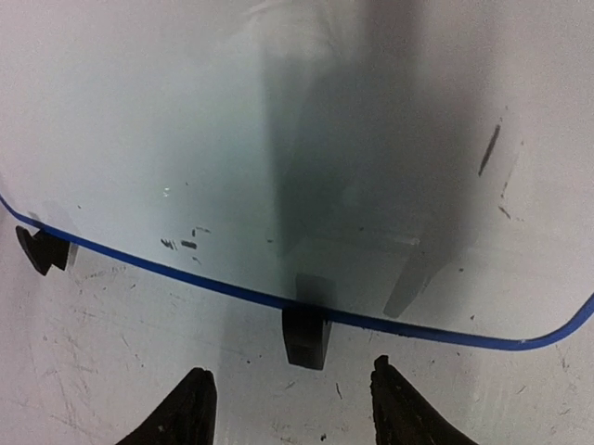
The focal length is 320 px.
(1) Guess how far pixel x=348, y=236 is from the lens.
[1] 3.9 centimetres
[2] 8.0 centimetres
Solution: 2
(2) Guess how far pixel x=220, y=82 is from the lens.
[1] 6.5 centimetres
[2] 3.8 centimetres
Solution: 1
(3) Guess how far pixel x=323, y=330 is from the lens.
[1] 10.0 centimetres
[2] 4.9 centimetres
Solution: 1
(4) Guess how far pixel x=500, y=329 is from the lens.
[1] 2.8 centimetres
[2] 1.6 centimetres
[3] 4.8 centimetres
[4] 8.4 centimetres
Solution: 4
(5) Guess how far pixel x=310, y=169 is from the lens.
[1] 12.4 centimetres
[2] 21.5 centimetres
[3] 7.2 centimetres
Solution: 3
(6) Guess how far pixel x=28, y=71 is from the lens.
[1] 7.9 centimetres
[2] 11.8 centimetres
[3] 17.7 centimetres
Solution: 1
